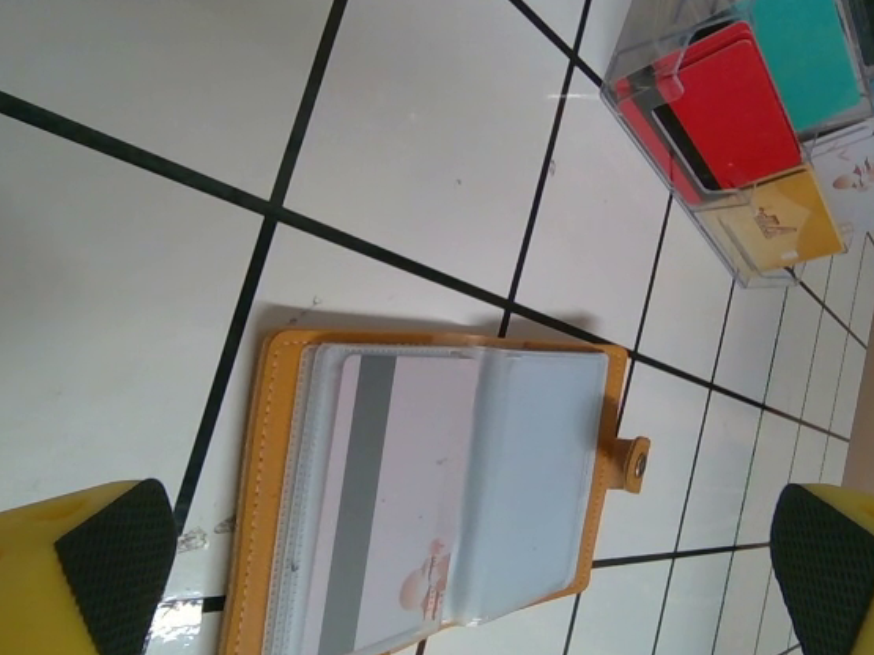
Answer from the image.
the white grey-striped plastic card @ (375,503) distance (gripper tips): 93 mm.
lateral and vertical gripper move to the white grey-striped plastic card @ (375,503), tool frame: Left by 27 mm / down by 63 mm.
